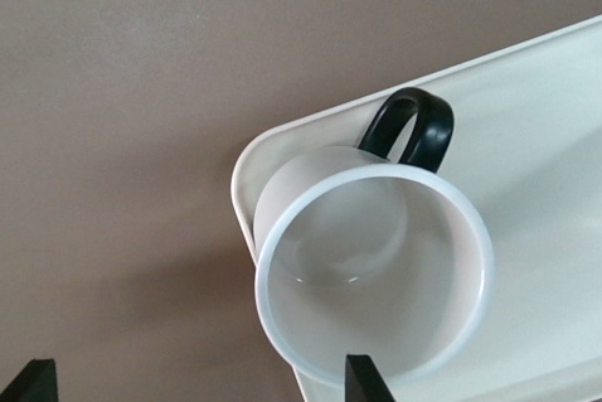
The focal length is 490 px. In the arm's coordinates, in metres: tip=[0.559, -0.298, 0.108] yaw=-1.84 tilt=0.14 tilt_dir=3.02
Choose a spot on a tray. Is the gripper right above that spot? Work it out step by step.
Tray: pixel (539, 151)
Spot straight below the gripper: (211, 246)
Error right in the image ≈ 0.184 m
Error up in the image ≈ 0.050 m
Image right, in the arm's axes = (cos(yaw), sin(yaw)) = (cos(-1.84), sin(-1.84)) = (-0.266, -0.964)
Image up, in the arm's axes = (-sin(yaw), cos(yaw)) = (0.964, -0.266)
Move = error right * image right + error up * image up = 0.184 * (-0.266, -0.964) + 0.050 * (0.964, -0.266) = (-0.001, -0.191) m
Goal = tip + move = (0.559, -0.298) + (-0.001, -0.191) = (0.558, -0.489) m
Distance to move = sqrt((-0.001)^2 + (-0.191)^2) = 0.191 m
Lined up (within 0.02 m)? 0.191 >= 0.02, so no
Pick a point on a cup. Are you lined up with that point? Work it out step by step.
Cup: pixel (374, 252)
Spot straight below the gripper: (211, 246)
Error right in the image ≈ 0.093 m
Error up in the image ≈ -0.006 m
Image right, in the arm's axes = (cos(yaw), sin(yaw)) = (cos(-1.84), sin(-1.84)) = (-0.266, -0.964)
Image up, in the arm's axes = (-sin(yaw), cos(yaw)) = (0.964, -0.266)
Move = error right * image right + error up * image up = 0.093 * (-0.266, -0.964) + (-0.006) * (0.964, -0.266) = (-0.031, -0.088) m
Goal = tip + move = (0.559, -0.298) + (-0.031, -0.088) = (0.528, -0.386) m
Distance to move = sqrt((-0.031)^2 + (-0.088)^2) = 0.093 m
Lined up (within 0.02 m)? 0.093 >= 0.02, so no
